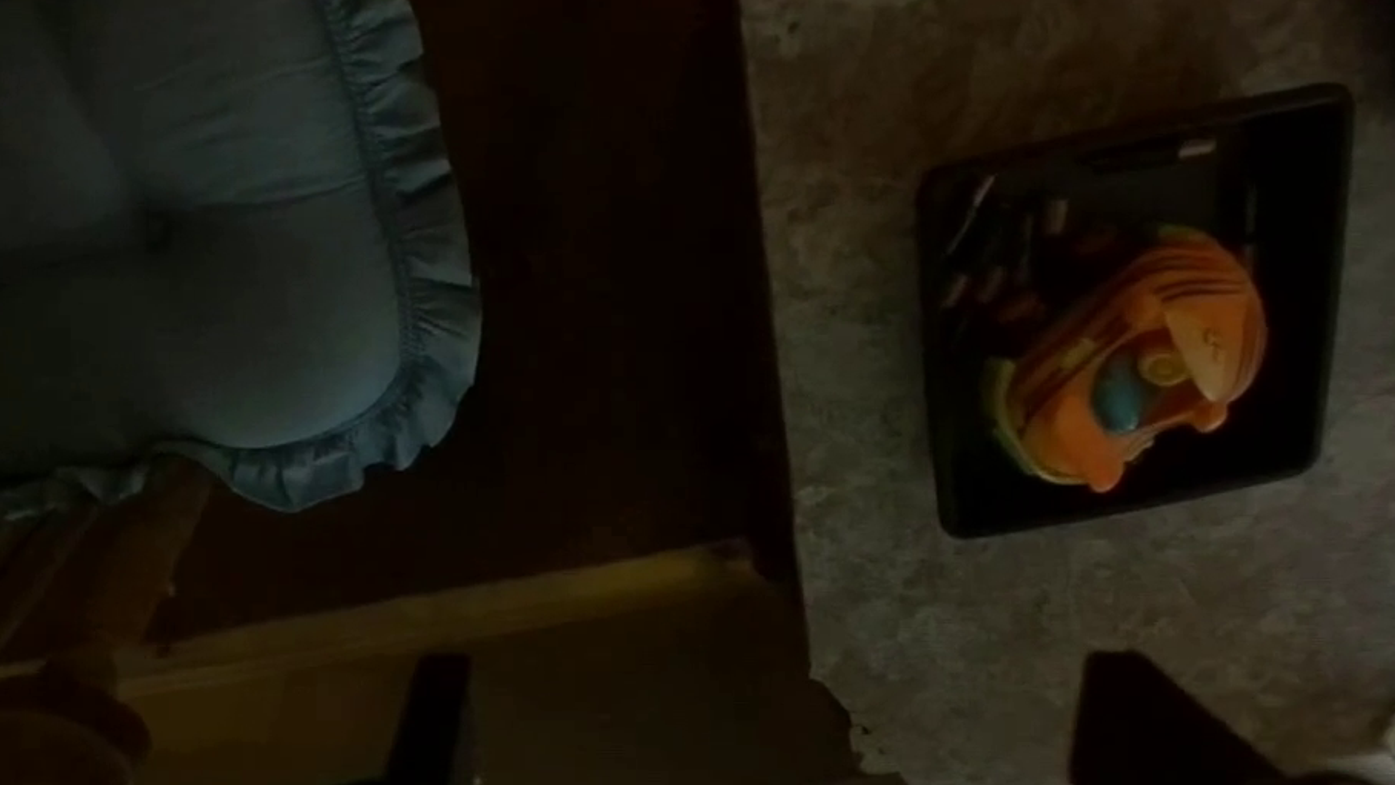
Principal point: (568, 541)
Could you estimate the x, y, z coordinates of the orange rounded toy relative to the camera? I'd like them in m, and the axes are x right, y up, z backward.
(0.243, 0.082, -0.481)
